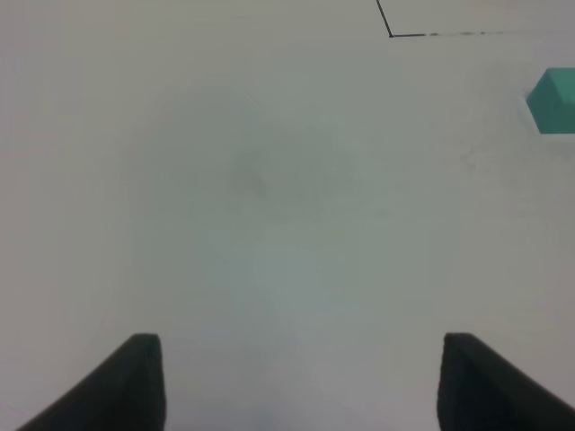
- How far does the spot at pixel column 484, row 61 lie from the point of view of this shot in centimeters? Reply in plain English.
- The spot at pixel column 484, row 61 sits 51.6 cm from the camera.
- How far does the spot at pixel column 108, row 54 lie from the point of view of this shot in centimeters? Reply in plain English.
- The spot at pixel column 108, row 54 sits 48.3 cm from the camera.
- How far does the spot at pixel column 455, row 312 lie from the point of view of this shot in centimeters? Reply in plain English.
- The spot at pixel column 455, row 312 sits 37.9 cm from the camera.
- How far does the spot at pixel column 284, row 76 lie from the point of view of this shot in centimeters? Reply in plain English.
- The spot at pixel column 284, row 76 sits 48.6 cm from the camera.
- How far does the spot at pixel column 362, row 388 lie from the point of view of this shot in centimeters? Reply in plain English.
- The spot at pixel column 362, row 388 sits 34.6 cm from the camera.
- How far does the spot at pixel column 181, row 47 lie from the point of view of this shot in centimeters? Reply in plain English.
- The spot at pixel column 181, row 47 sits 49.5 cm from the camera.
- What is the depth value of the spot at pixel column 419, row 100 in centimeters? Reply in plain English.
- The spot at pixel column 419, row 100 sits 48.3 cm from the camera.
